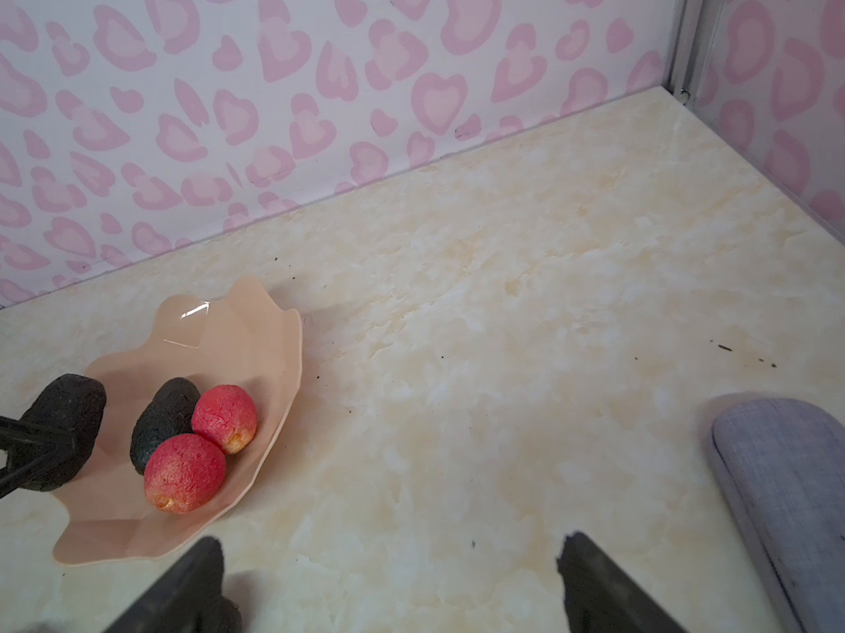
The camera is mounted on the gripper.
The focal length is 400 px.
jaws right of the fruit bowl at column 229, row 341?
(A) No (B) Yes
(B)
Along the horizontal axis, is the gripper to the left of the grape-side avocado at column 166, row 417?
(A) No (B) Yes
(A)
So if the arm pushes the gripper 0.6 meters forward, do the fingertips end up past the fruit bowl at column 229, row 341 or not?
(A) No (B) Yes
(B)
